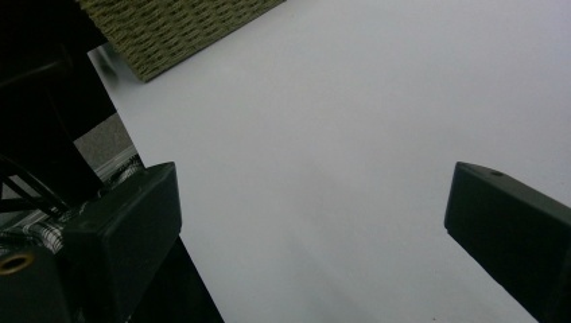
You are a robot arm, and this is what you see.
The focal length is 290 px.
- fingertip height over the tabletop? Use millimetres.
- 119 mm
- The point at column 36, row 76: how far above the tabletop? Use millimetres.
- 56 mm
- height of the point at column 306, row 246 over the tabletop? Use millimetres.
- 0 mm
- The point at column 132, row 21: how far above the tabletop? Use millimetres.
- 73 mm
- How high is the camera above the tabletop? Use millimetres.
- 214 mm
